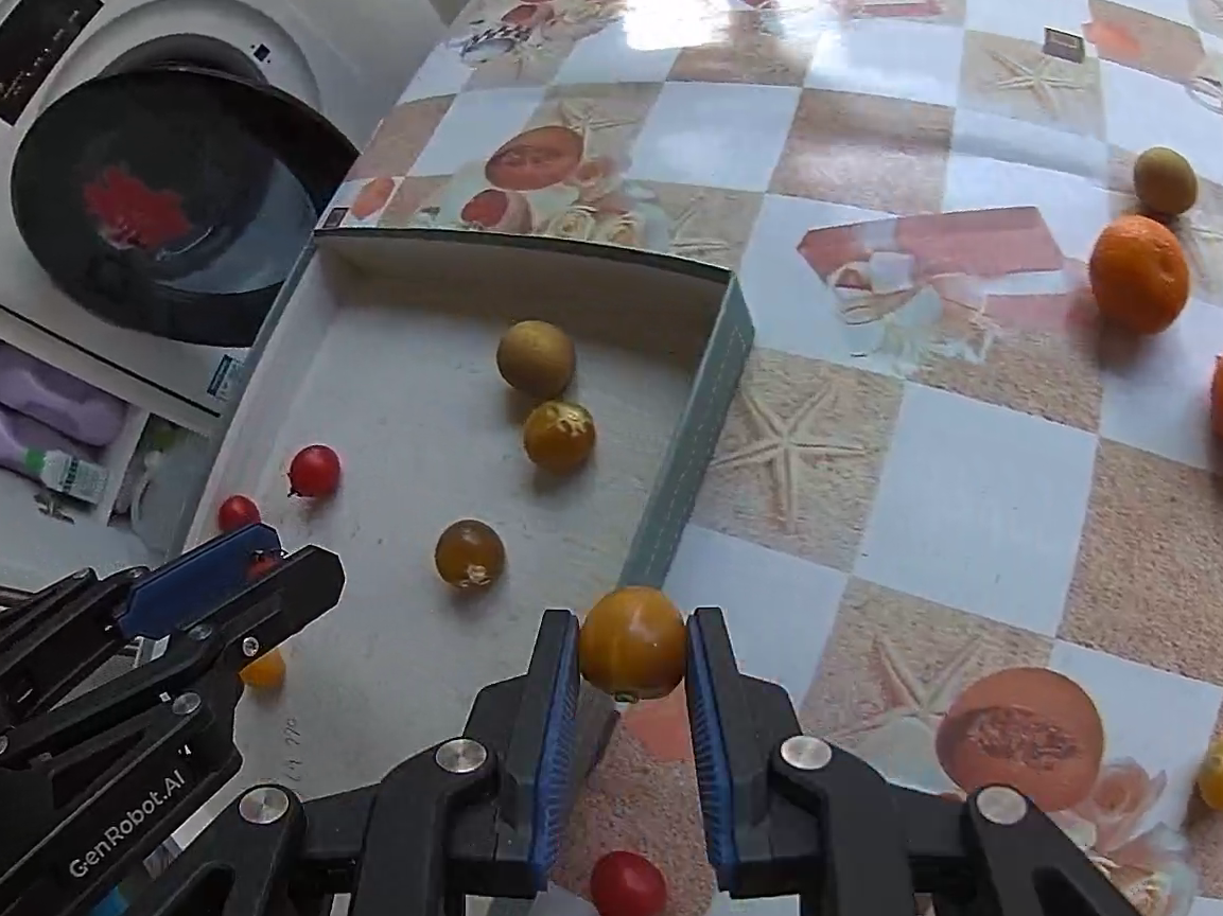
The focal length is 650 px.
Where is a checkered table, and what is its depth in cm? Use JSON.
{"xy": [942, 487], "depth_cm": 17.8}
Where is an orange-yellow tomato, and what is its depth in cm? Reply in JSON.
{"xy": [631, 640], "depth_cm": 10.6}
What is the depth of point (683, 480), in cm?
18.7
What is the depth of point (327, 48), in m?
0.792
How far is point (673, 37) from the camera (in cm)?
27.7
